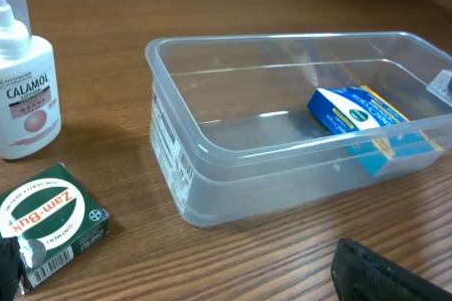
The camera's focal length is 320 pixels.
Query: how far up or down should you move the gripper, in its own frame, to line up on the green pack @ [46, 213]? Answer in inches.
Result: down by 2.6 in
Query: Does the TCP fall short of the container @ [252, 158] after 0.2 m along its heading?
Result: nope
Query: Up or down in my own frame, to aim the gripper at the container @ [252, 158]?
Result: down
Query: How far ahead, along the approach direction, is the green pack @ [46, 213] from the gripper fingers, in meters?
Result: 0.101 m
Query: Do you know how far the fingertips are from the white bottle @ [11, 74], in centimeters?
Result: 18.4 cm
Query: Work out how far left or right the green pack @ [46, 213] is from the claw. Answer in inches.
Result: left by 3.5 in
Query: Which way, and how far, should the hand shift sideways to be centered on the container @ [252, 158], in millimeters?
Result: right by 43 mm
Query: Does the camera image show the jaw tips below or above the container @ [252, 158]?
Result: below
